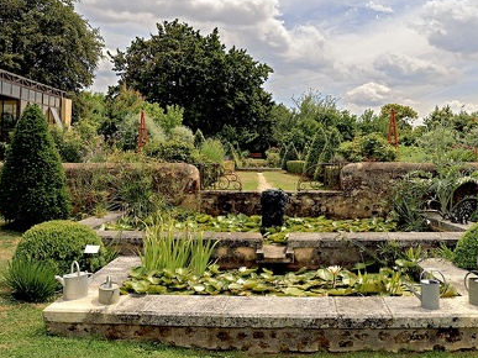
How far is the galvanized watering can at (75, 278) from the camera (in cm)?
366.3
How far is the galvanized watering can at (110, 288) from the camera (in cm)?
350.1
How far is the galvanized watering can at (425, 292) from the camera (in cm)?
339.8
